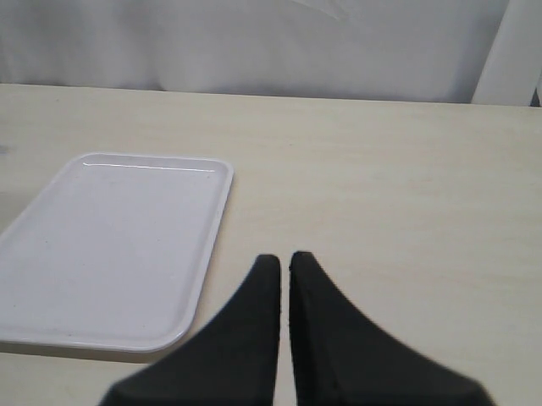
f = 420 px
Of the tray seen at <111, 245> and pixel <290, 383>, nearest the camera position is pixel <290, 383>.
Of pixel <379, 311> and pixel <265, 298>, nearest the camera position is pixel <265, 298>.
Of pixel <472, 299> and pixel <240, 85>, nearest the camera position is pixel <472, 299>.
